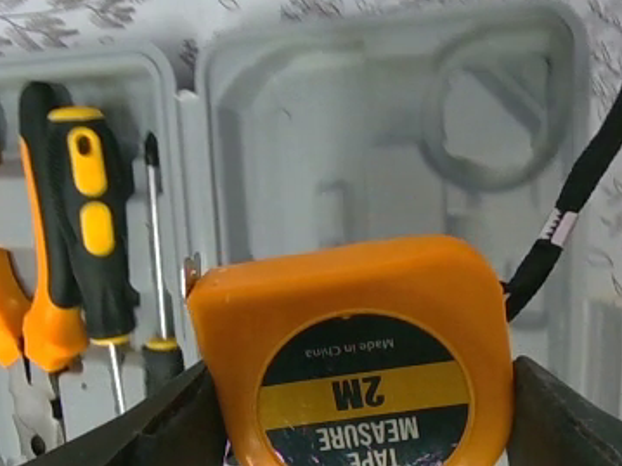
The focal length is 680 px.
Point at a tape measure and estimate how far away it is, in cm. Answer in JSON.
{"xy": [357, 359], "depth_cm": 12.8}
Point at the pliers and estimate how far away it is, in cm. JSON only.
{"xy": [35, 335], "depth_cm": 26.0}
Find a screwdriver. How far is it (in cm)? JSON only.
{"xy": [161, 352], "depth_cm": 24.4}
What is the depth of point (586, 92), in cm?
18.9
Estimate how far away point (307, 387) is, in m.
0.129
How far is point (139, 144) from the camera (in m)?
0.239
